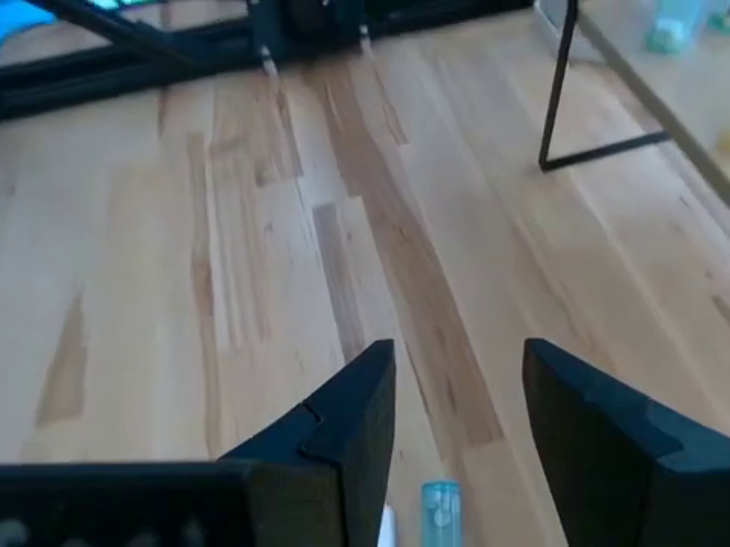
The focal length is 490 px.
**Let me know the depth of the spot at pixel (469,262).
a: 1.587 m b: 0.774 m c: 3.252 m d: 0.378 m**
d

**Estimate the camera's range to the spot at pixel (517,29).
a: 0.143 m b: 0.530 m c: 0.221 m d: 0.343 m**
b

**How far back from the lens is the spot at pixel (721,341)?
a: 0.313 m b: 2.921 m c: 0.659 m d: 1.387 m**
a

